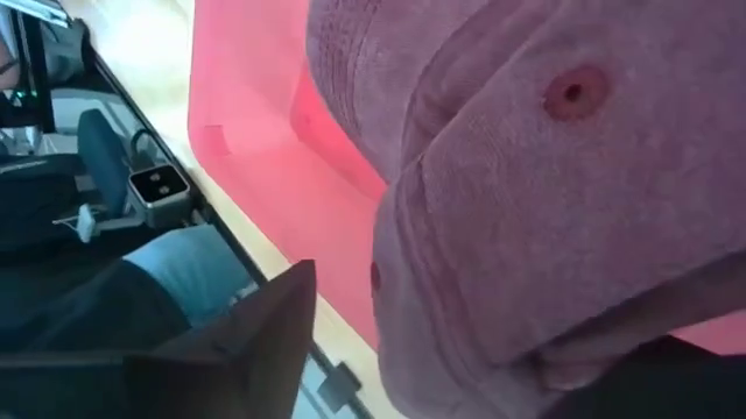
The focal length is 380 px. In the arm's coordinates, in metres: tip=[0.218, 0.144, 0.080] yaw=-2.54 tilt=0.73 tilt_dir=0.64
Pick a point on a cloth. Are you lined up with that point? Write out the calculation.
Cloth: pixel (540, 116)
Going straight down, the gripper lands at: (522, 198)
Error right in the picture ≈ 0.032 m
Error up in the picture ≈ 0.048 m
Picture right, in the arm's axes = (cos(yaw), sin(yaw)) = (cos(-2.54), sin(-2.54)) = (-0.824, -0.566)
Picture up, in the arm's axes = (-sin(yaw), cos(yaw)) = (0.566, -0.824)
Move = error right * picture right + error up * picture up = 0.032 * (-0.824, -0.566) + 0.048 * (0.566, -0.824) = (0.001, -0.058) m
Goal = tip + move = (0.218, 0.144) + (0.001, -0.058) = (0.219, 0.086) m
Length of the move = sqrt(0.001^2 + (-0.058)^2) = 0.058 m
Lined up (within 0.02 m)? 0.058 >= 0.02, so no
